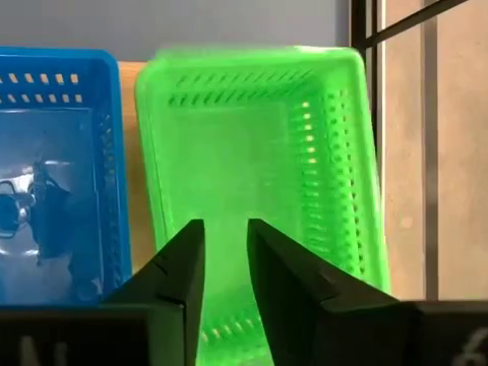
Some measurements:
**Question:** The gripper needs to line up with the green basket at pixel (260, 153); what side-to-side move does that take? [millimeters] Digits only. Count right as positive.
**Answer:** +30

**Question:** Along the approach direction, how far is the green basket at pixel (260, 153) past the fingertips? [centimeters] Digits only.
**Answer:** 13.4

